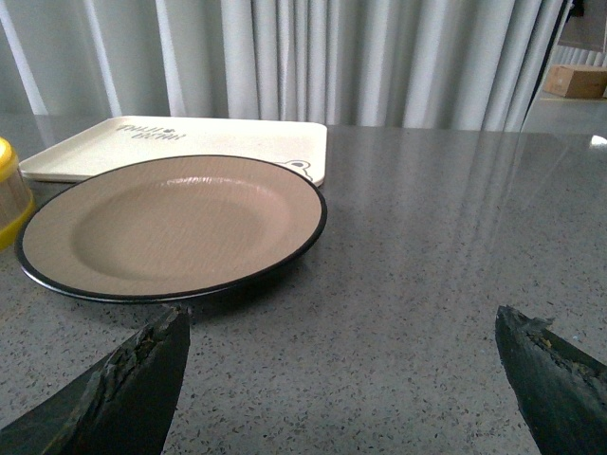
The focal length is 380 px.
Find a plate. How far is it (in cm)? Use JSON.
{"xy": [175, 227], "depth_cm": 32.7}
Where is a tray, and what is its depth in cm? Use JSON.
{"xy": [123, 141], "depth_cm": 59.8}
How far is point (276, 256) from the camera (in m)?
0.24
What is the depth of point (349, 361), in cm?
22.9
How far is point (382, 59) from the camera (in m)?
0.65
